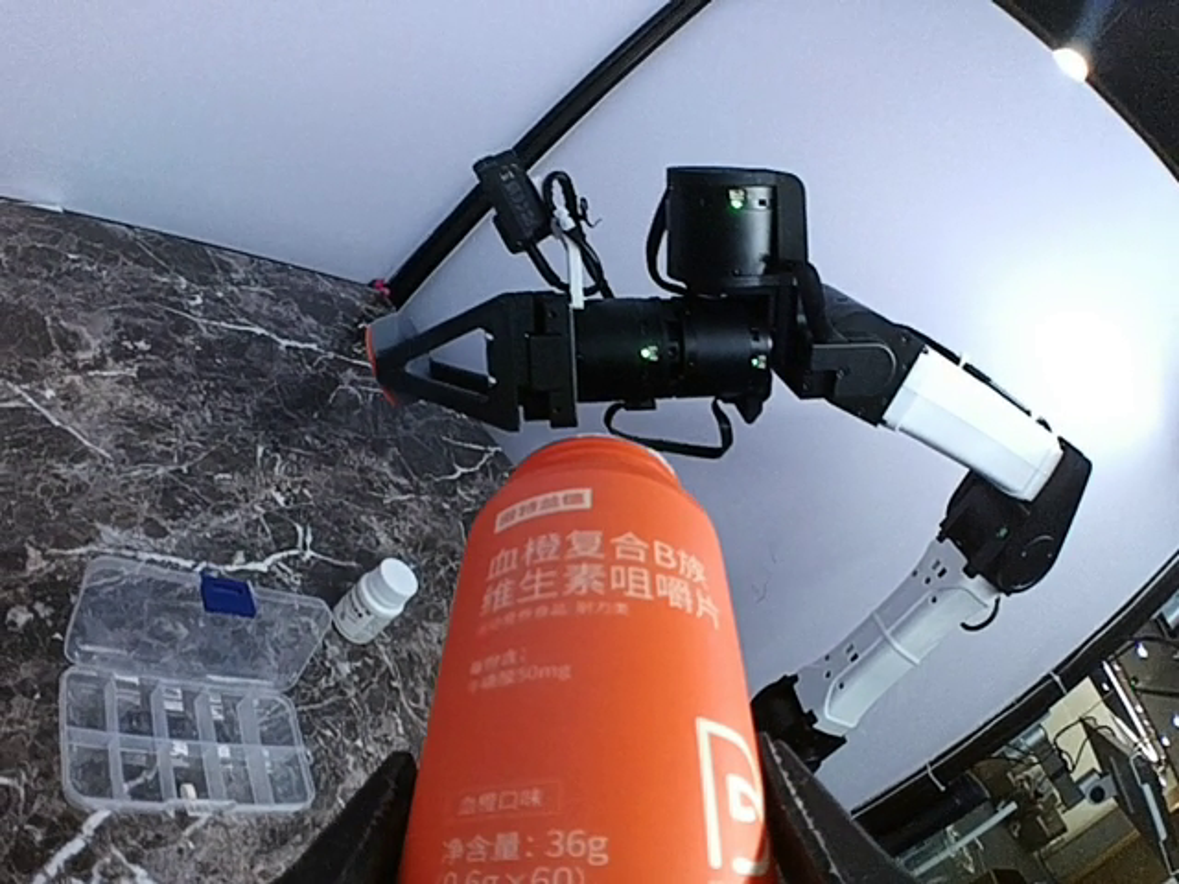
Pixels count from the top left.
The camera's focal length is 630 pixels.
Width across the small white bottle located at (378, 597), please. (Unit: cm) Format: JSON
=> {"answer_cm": 3.0}
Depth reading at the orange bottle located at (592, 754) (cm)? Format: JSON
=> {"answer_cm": 6.6}
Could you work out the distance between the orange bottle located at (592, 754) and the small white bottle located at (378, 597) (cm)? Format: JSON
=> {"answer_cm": 33.4}
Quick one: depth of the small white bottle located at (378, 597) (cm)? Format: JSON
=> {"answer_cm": 37.1}
